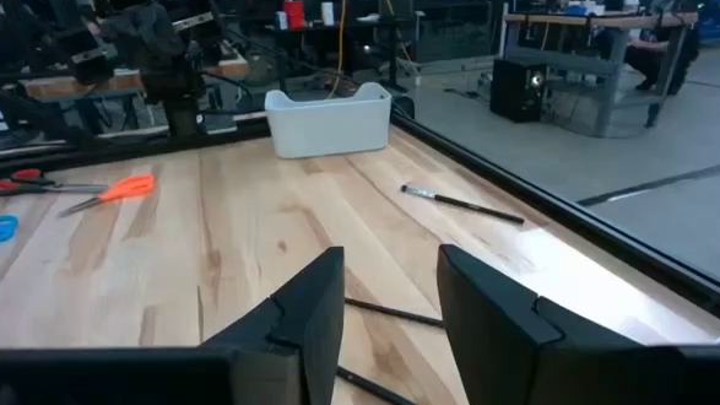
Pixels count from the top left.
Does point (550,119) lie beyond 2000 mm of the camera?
Yep.

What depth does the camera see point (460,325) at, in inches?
3.5 in.

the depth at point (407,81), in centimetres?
511.9 cm.

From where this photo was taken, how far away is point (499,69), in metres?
3.617 m.

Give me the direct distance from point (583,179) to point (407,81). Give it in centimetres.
312.1 cm.

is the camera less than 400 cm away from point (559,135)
Yep.

